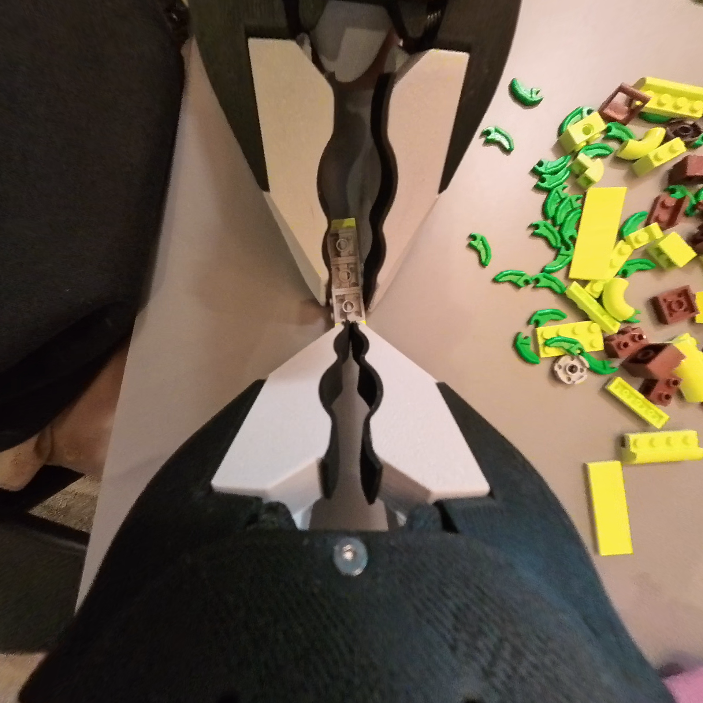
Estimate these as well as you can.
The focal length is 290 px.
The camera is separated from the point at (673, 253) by 15 centimetres.
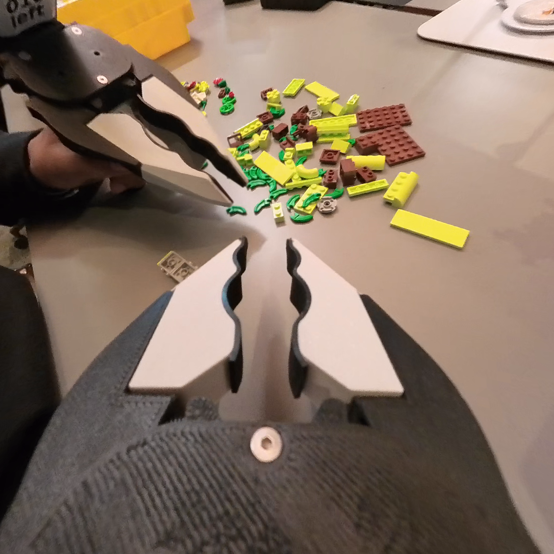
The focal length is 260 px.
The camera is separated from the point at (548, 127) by 22 centimetres.
